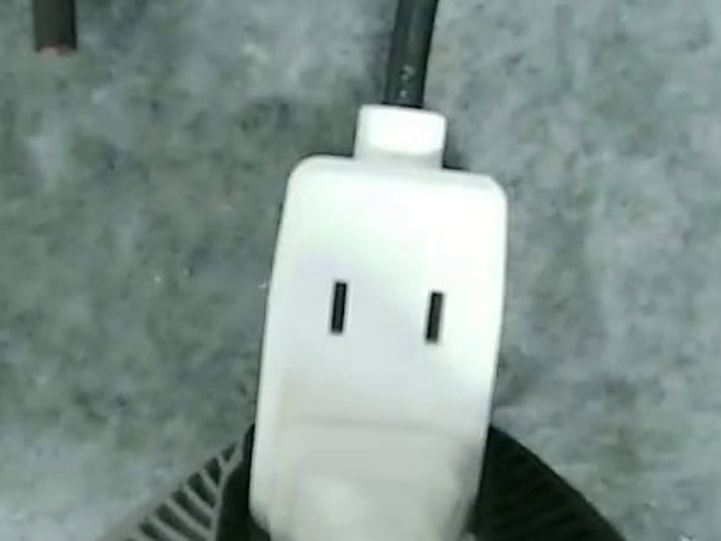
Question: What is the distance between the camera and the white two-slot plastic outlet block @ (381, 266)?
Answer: 112mm.

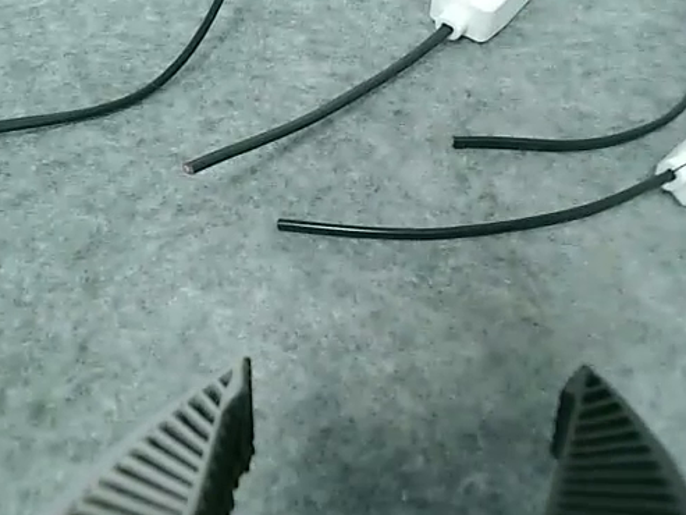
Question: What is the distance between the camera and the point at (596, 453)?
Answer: 99mm.

